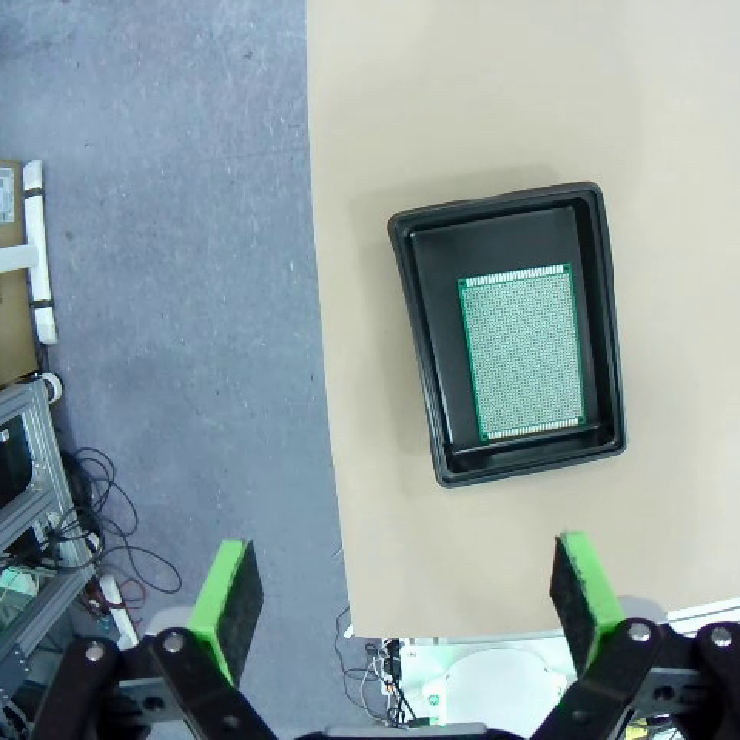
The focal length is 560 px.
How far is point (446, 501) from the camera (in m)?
0.422
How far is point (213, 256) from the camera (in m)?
1.251
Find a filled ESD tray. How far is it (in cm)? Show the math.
Pixel: (421, 293)
Edge pixels: (417, 351), (614, 314)
Size in the image = sqrt((614 - 417)^2 + (351 - 314)^2) = 200 px
Real size: about 13.3 cm
Depth = focal length * real size / size in the image = 560 * 13.3 / 200 = 37.2 cm
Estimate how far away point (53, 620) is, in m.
1.156
